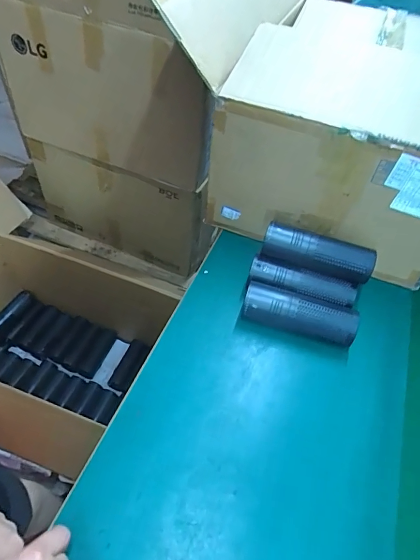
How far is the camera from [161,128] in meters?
1.019

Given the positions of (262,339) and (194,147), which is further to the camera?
(194,147)

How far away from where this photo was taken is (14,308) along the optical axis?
1.232 metres

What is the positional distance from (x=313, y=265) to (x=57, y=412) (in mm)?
615

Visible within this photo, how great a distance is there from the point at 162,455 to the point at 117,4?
3.316 ft

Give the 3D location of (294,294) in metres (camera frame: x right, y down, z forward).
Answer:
(0.125, 0.022, 0.569)

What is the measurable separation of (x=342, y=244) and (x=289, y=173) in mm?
133

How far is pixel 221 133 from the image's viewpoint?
0.586 metres

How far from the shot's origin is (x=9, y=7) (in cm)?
97.1

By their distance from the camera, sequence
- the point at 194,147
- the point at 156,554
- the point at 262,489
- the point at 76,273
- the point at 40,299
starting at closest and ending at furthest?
the point at 156,554
the point at 262,489
the point at 194,147
the point at 76,273
the point at 40,299

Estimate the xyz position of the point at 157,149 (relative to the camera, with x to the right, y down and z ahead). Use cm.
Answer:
(-14.7, -36.7, 108.6)

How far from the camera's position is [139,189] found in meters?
1.233

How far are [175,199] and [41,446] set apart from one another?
757 mm

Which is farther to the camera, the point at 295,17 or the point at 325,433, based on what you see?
the point at 295,17

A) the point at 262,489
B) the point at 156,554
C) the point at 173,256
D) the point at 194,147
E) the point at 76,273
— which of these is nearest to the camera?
the point at 156,554

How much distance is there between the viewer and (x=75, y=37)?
0.966 m

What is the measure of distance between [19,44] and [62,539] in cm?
117.0

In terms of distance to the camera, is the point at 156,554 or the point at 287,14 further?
the point at 287,14

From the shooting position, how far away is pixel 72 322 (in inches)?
50.70

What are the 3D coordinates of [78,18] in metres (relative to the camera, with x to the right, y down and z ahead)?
(-0.316, -0.628, 0.928)

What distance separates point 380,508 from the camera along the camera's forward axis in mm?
439

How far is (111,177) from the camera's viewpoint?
49.02 inches

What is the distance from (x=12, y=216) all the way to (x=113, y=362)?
61.6 cm
